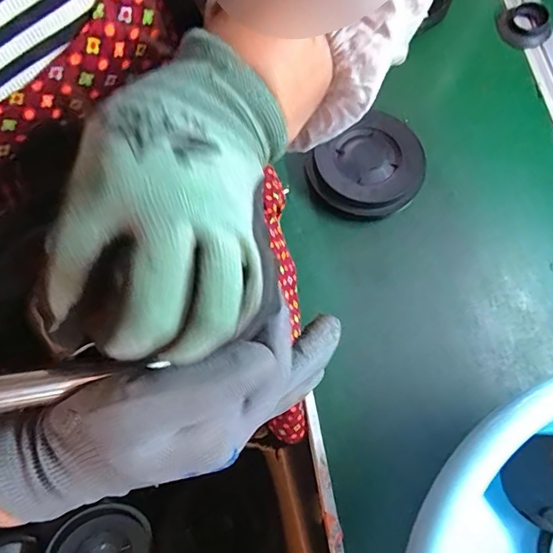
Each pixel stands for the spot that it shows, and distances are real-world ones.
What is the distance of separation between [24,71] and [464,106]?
45.7cm

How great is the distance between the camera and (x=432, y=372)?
0.432 metres

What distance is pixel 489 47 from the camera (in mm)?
547

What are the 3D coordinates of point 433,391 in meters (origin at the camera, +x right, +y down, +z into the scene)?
(0.149, 0.110, 0.427)

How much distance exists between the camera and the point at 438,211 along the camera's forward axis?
0.481 meters

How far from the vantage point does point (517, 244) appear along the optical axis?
0.473 m

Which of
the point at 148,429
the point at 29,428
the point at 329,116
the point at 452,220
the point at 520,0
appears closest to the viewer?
the point at 148,429

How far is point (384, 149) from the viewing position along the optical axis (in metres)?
0.479

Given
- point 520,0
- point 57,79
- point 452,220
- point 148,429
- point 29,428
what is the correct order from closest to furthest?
point 148,429 → point 29,428 → point 57,79 → point 452,220 → point 520,0

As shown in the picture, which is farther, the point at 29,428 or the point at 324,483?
the point at 324,483

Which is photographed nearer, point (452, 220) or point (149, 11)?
point (149, 11)

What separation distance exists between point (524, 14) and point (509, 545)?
546 mm

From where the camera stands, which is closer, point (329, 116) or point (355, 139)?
point (329, 116)

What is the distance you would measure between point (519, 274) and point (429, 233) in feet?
0.311

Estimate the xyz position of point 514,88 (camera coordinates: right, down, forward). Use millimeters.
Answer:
(258, -201, 529)

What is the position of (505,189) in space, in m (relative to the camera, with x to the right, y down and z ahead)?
(0.238, -0.088, 0.494)

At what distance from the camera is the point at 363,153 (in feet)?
1.569

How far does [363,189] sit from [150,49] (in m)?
0.258

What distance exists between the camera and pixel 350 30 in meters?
0.237

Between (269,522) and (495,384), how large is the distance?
33.0 cm

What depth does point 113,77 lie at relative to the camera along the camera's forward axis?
248 millimetres

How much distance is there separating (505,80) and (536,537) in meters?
0.460

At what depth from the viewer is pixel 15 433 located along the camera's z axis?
8.11 inches
